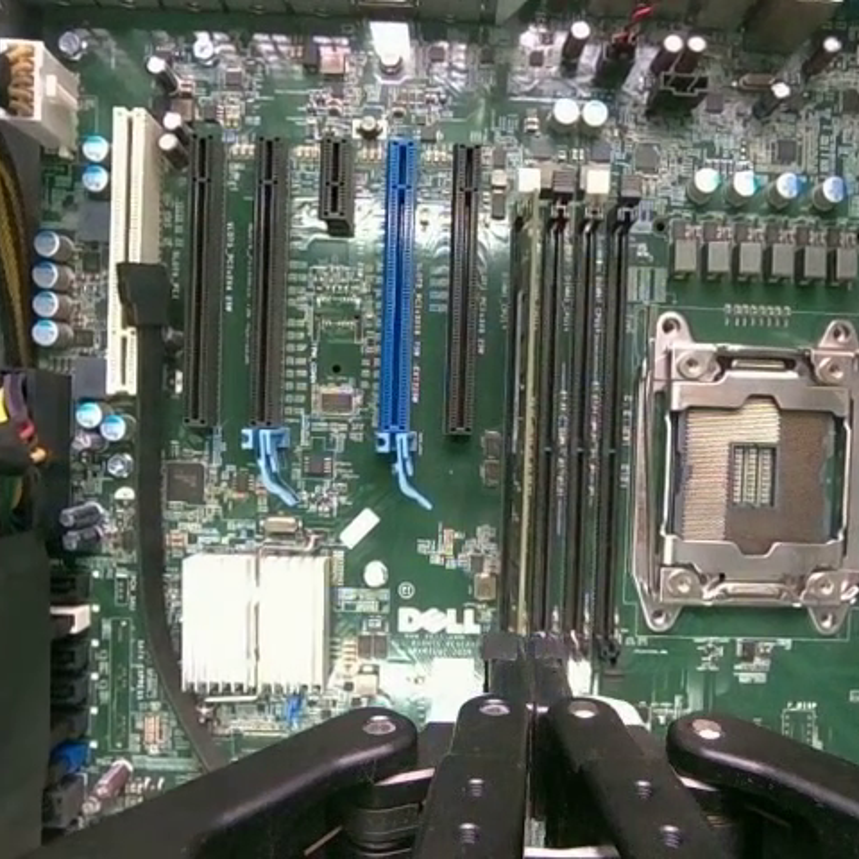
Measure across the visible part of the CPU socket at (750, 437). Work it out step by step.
Actual size ≈ 8.3 cm
Edge pixels: (749, 606), (752, 346)
Apparent size = √((752 - 749)² + (606 - 346)²) = 260 px
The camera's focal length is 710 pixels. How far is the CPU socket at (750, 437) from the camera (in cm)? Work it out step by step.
Distance from the camera = focal length × actual size / apparent size = 710 × 8.3 / 260 = 22.7 cm
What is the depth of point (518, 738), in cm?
10.0
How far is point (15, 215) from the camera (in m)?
0.209
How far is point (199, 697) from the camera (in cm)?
22.2
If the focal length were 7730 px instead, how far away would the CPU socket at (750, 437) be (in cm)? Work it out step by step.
Distance from the camera = focal length × actual size / apparent size = 7730 × 8.3 / 260 = 246.8 cm
